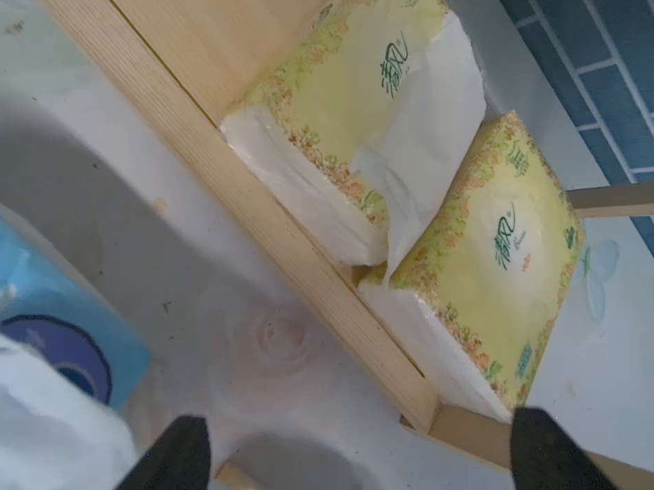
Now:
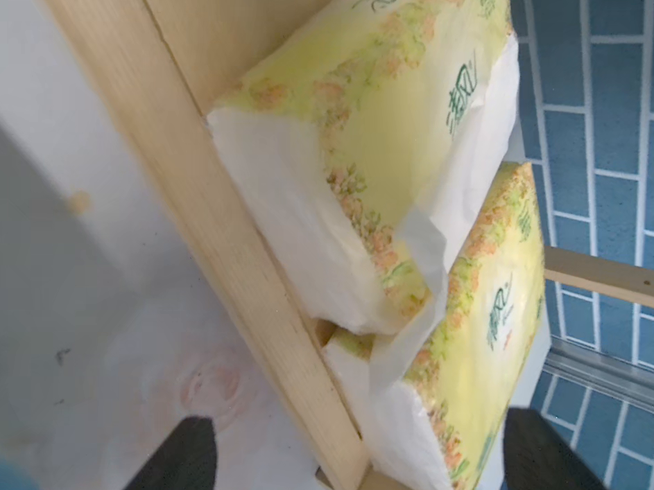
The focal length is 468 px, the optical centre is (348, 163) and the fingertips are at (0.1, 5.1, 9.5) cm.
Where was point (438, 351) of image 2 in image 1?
[433, 264]
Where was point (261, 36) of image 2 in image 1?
[250, 71]
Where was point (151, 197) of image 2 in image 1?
[201, 192]
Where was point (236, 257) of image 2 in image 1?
[265, 222]
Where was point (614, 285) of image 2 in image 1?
[652, 202]
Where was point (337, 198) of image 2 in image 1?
[300, 151]
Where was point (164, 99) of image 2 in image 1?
[189, 121]
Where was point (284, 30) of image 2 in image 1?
[266, 62]
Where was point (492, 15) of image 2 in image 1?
[418, 3]
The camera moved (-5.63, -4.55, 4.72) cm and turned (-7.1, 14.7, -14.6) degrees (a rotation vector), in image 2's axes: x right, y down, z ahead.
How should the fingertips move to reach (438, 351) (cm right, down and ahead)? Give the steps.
Same point in image 1: (433, 264)
Lens distortion: small
With the camera's turn undone = (433, 264) rotated by (7.1, -14.7, 14.6) degrees = (292, 207)
Shift in x = 292 - 438 = -146 px
Pixels from centre = 292 - 348 = -56 px
Depth = (focal length * move right - pixels from centre * move ahead) / shift = (468 * (-5.63) - (-56) * 4.72) / (-146) = (-2634.84 - (-264.32)) / (-146) = -2370.52 / (-146) = 16.2 cm
Right of the camera: about 3.1 cm
Down from the camera: about 6.1 cm
From the fingertips = (right, down, depth) - fingertips = (3.1, 6.1, 16.2) - (0.1, 5.1, 9.5) = (3.0, 1.0, 6.7) cm
Between the fingers? no
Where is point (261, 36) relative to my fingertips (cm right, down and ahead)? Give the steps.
Same point in image 1: (250, 71)
Lens distortion: small
With the camera's turn undone = (250, 71) rotated by (7.1, -14.7, 14.6) degrees = (148, -43)
Shift in x = 148 - 261 = -113 px
Pixels from centre = 148 - 348 = -200 px
Depth = (focal length * move right - pixels from centre * move ahead) / shift = (468 * (-5.63) - (-200) * 4.72) / (-113) = (-2634.84 - (-944)) / (-113) = -1690.84 / (-113) = 15.0 cm
Right of the camera: about -2.8 cm
Down from the camera: about -3.8 cm
From the fingertips = (right, down, depth) - fingertips = (-2.8, -3.8, 15.0) - (0.1, 5.1, 9.5) = (-2.9, -8.9, 5.5) cm
Between the fingers? no
